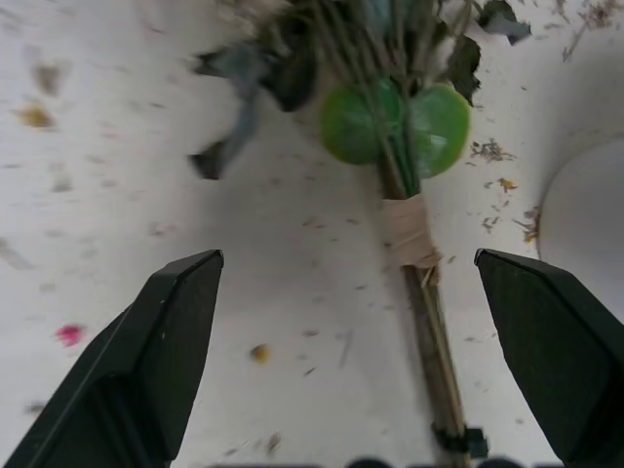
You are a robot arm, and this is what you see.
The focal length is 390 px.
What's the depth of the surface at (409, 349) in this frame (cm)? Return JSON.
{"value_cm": 14.4}
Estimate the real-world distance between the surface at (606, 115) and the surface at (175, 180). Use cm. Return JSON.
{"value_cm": 17.8}
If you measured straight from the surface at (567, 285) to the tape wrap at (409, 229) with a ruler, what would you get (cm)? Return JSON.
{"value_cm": 5.5}
